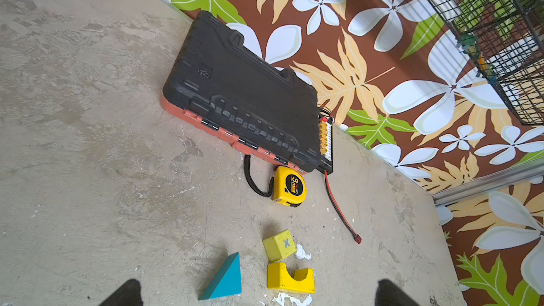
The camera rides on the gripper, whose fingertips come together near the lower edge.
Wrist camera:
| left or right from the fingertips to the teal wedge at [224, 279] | left |
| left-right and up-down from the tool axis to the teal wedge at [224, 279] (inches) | 1.4 to the left, then 5.3 down |
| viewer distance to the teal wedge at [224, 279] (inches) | 10.1 |
